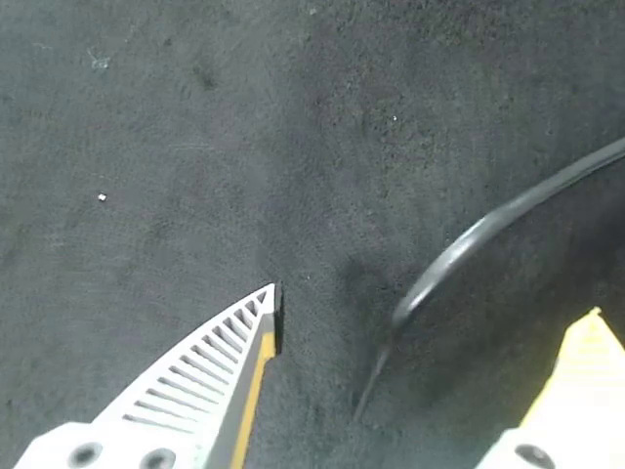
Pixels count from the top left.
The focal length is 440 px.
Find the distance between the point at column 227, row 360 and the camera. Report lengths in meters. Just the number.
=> 0.097
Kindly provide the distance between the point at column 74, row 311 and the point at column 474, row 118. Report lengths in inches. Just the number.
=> 6.0
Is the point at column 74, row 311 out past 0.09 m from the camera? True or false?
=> True
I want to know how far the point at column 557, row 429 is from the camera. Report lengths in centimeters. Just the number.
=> 7.8
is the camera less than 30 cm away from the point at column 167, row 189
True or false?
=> True
